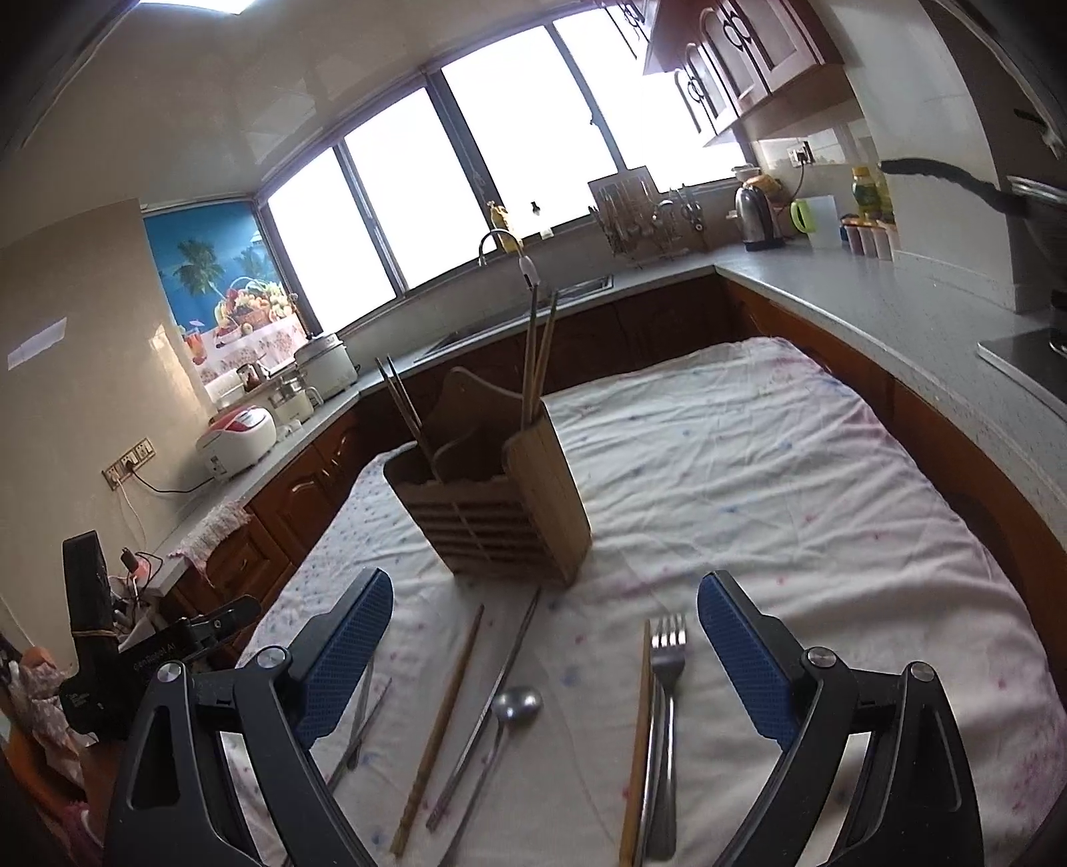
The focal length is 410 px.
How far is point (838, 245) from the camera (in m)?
0.85
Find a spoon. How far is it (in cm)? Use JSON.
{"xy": [517, 705], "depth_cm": 24.8}
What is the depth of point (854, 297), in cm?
49.7
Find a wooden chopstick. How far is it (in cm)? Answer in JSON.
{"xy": [439, 729], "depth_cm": 24.8}
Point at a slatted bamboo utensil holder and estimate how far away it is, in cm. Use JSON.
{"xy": [501, 510], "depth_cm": 31.5}
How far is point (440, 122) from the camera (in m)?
1.54
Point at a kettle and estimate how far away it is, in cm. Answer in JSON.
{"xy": [761, 233], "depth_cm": 106.7}
